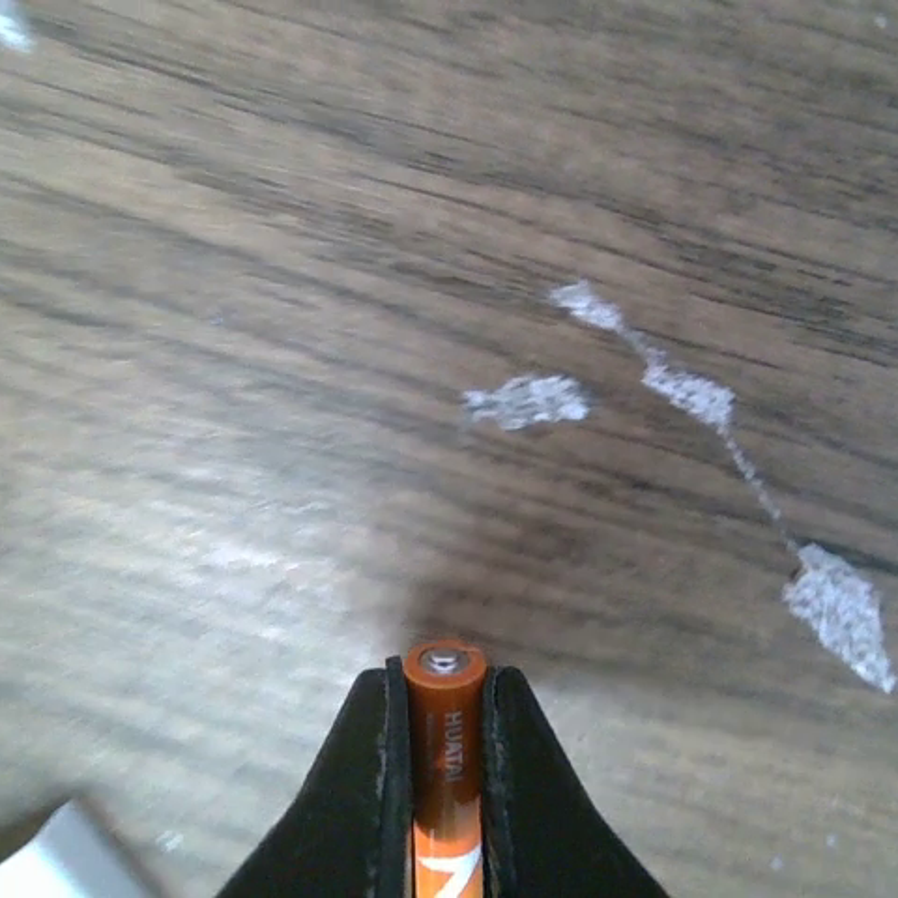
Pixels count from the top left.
Horizontal and vertical move so the jaws point at the orange battery?
0.4 centimeters to the left, then 1.1 centimeters up

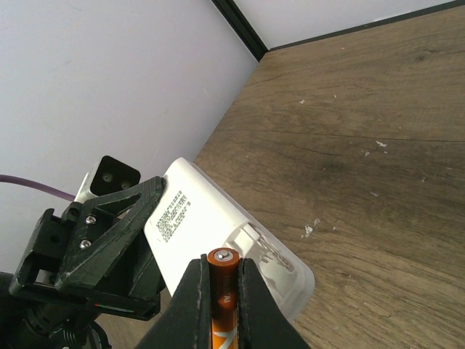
Horizontal and vertical move so the jaws point at the orange battery?
0.4 centimeters to the left, then 1.0 centimeters up

